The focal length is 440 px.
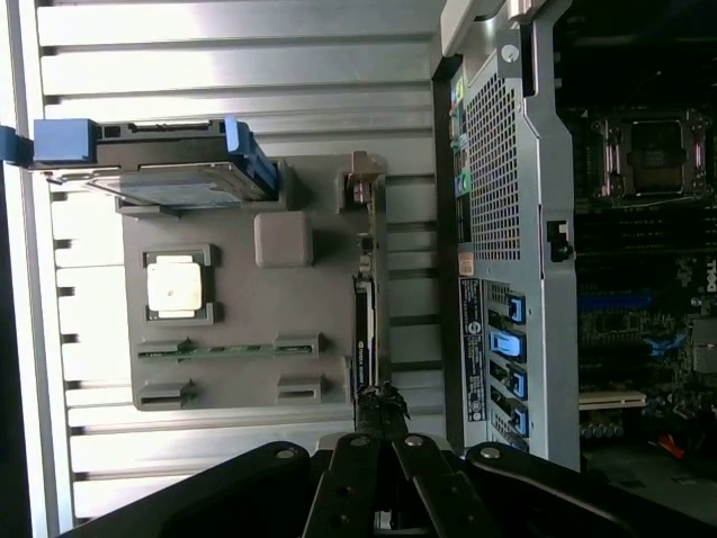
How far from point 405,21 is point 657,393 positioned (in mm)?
378

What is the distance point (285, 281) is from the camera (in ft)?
1.22

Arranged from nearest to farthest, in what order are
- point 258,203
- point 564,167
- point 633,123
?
point 564,167
point 258,203
point 633,123

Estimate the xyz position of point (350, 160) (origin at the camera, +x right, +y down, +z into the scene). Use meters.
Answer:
(-0.007, -0.090, 0.370)

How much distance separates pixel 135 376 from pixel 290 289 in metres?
0.15

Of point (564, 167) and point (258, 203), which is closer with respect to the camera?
point (564, 167)

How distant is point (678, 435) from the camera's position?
350 millimetres

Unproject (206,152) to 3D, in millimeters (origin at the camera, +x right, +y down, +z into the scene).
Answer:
(-75, -57, 218)

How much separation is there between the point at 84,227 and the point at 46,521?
0.839ft

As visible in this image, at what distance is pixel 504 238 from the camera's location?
0.26 m

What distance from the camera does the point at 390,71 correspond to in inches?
14.73

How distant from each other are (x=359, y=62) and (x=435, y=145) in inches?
3.81

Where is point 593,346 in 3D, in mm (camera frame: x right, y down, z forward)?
(196, 64, 366)

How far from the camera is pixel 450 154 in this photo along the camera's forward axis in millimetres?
360

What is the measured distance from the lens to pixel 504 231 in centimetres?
25.9

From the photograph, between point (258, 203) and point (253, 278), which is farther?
point (253, 278)

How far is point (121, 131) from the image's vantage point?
0.22 m

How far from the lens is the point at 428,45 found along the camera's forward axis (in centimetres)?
37.4

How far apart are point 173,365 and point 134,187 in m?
0.17

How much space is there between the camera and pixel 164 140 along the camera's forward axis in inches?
8.62

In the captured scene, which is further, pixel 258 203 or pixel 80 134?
pixel 258 203

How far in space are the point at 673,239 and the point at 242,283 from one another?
1.178 ft

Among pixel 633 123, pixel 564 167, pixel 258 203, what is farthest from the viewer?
pixel 633 123
